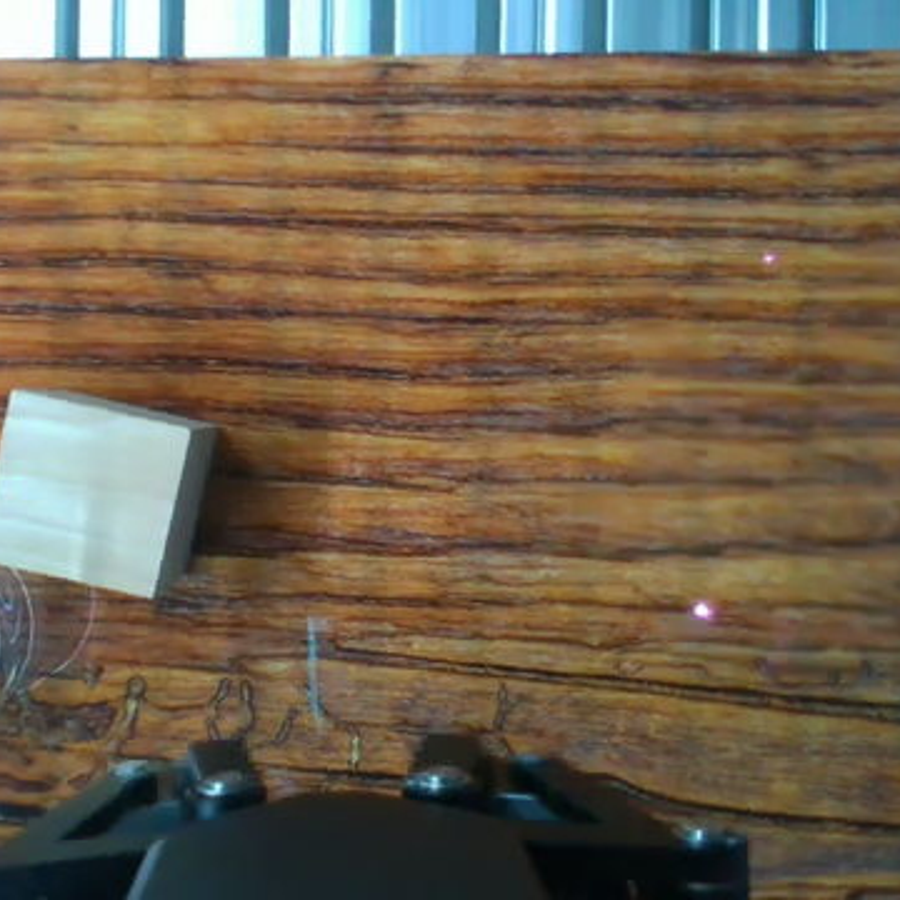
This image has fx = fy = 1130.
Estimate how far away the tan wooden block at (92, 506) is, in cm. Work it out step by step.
Actual size: about 5.8 cm
Endpoints: (76, 580), (116, 404)
Apparent size = sqrt((116 - 76)^2 + (580 - 404)^2) = 180 px
Distance from the camera = focal length * actual size / apparent size = 1130 * 5.8 / 180 = 36.4 cm
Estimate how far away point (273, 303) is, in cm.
41.9
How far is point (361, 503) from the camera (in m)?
0.42
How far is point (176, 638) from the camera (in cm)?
41.8
